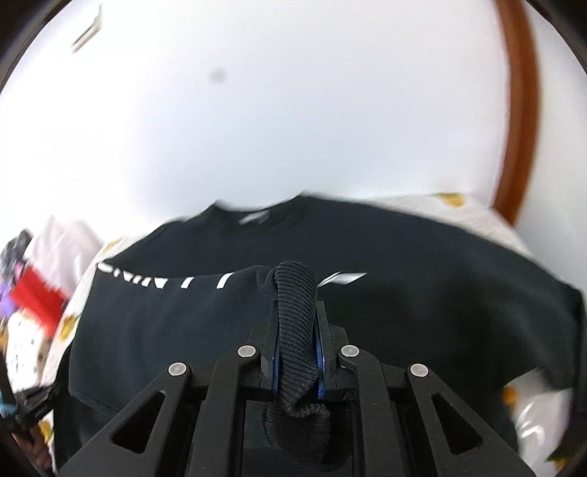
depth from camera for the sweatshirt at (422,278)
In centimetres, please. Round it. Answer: 23cm.
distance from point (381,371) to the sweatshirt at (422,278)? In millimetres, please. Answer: 200mm.
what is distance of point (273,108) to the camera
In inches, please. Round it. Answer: 12in.
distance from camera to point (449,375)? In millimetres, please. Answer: 147mm.
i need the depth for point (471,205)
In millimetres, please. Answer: 343mm.
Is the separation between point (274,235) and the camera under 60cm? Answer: Yes.
